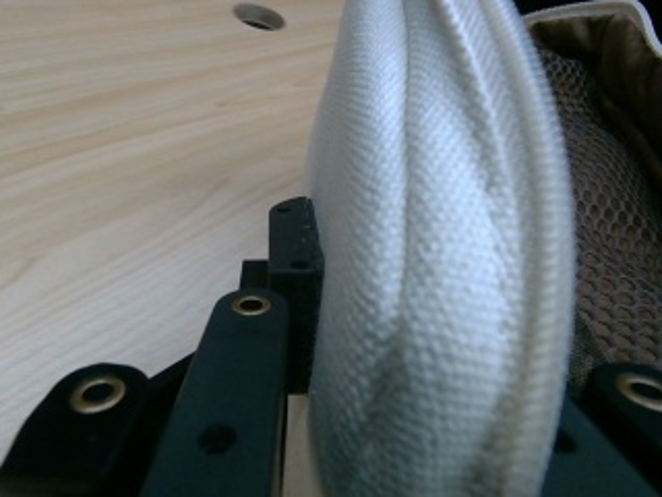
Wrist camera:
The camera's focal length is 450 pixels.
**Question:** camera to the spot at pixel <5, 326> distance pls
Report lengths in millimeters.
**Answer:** about 173 mm

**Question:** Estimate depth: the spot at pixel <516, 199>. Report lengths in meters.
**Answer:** about 0.069 m

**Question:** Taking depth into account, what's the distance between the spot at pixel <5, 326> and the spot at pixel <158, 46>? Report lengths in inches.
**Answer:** about 9.7 in

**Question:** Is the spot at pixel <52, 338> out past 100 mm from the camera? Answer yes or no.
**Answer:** yes

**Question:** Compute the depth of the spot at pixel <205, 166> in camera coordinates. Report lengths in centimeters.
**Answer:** about 27.0 cm

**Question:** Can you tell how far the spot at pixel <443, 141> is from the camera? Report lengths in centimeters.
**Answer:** about 7.4 cm

